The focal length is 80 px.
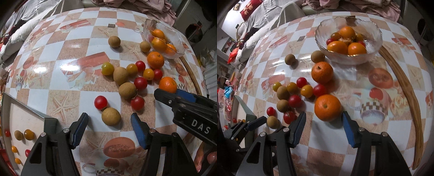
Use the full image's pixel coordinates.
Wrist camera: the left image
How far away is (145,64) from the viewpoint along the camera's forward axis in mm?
154

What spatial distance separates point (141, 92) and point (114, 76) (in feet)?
0.180

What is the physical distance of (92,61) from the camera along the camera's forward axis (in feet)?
0.480

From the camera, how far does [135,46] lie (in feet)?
0.543

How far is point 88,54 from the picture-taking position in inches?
5.89

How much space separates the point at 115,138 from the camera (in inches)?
4.61

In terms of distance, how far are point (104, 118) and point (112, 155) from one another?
6.9 centimetres

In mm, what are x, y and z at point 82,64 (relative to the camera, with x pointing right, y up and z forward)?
(-49, 52, 143)

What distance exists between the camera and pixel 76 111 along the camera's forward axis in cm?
12.3

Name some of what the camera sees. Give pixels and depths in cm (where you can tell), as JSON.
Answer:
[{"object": "tray", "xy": [27, 128]}, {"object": "red tomato", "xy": [100, 102], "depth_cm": 11.4}, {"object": "checkered table", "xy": [40, 76], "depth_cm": 13.2}, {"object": "brown longan", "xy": [111, 118], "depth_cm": 10.6}]

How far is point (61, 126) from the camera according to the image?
114 millimetres

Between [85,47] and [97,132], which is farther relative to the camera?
[85,47]

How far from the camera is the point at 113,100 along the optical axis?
5.19 inches

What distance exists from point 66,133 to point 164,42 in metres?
0.259

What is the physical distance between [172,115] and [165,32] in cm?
23.8

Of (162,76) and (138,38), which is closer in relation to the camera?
(162,76)

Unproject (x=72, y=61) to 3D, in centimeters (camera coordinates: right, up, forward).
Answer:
(-7.1, 6.1, 14.4)

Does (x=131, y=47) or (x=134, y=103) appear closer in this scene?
(x=134, y=103)
